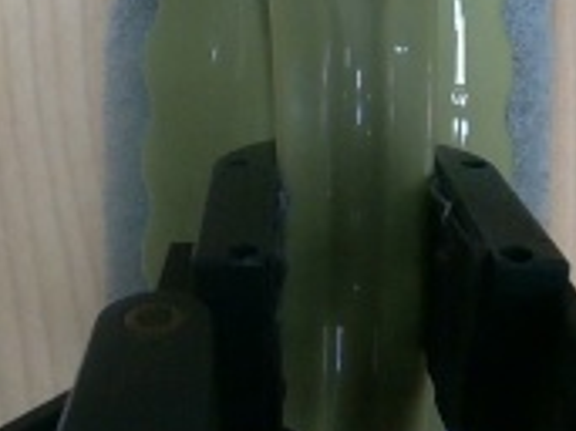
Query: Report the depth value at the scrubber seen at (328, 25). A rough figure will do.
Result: Its depth is about 0.09 metres.
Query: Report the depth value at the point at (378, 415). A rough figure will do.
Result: Its depth is about 0.09 metres.
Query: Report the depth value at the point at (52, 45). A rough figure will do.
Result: Its depth is about 0.16 metres.
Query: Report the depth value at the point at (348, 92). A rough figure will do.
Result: Its depth is about 0.09 metres.
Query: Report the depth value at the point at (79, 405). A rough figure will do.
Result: Its depth is about 0.06 metres.
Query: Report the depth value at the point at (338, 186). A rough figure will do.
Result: Its depth is about 0.09 metres.
